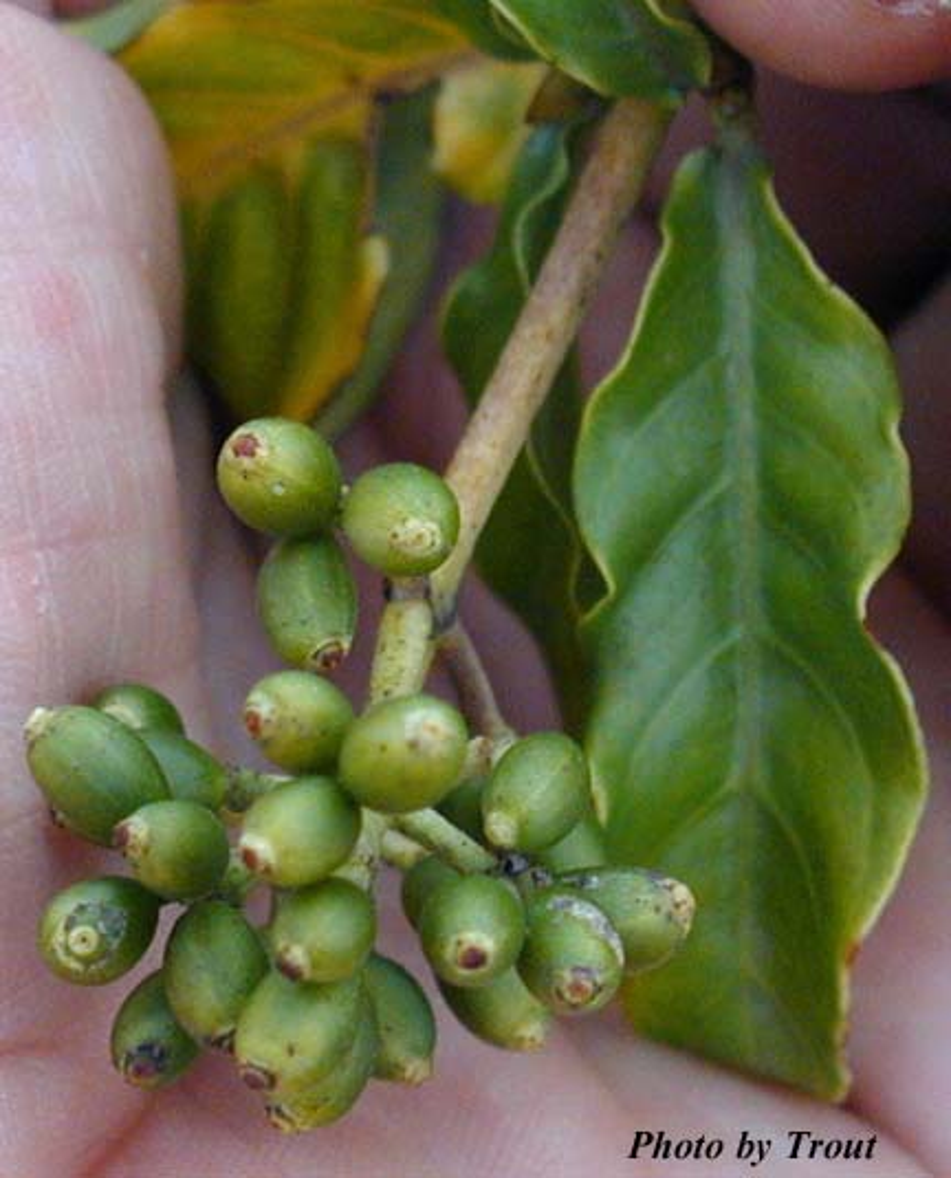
Looking through the camera, the plant stem @ <547, 324> is about 18 cm away.
Judging by eye, the small round fruit @ <91, 769> is 15 cm from the camera.
The plant stem @ <547, 324> and the green leaf @ <749, 626> sit about 2 cm from each other.
Looking through the camera, the cluster of green berries is about 14 cm away.
The spot at pixel <355, 131> is at a depth of 22 cm.
The cluster of green berries @ <324, 835> and the unripe fruit @ <212, 969> sit about 1 cm from each other.
When the green leaf @ <749, 626> and the unripe fruit @ <212, 969> are compared by distance to the camera, the closer is the unripe fruit.
Comparing the spot at pixel <927, 571> with the spot at pixel <690, 531>, the object at greater depth is the spot at pixel <927, 571>.
